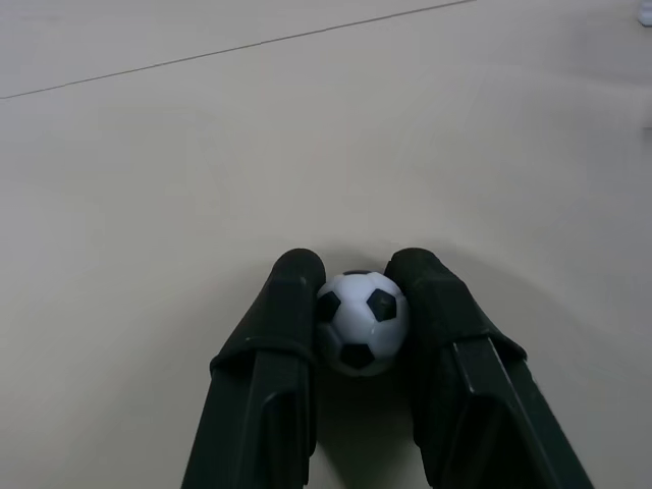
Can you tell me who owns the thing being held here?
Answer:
I can't tell who owns it from the photo.
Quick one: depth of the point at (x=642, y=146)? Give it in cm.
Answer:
11.7
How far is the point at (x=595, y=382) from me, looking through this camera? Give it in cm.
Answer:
7.8
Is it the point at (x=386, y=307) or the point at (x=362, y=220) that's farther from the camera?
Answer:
point at (x=362, y=220)
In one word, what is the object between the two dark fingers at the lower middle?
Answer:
Ball
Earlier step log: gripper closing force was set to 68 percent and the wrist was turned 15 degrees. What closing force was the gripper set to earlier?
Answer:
The gripper's closing force was set to 68 percent.
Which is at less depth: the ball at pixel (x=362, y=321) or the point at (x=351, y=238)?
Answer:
ball at pixel (x=362, y=321)
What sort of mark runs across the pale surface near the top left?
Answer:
a thin dark line
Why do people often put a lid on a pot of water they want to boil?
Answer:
A lid keeps heat in, so the water boils sooner.
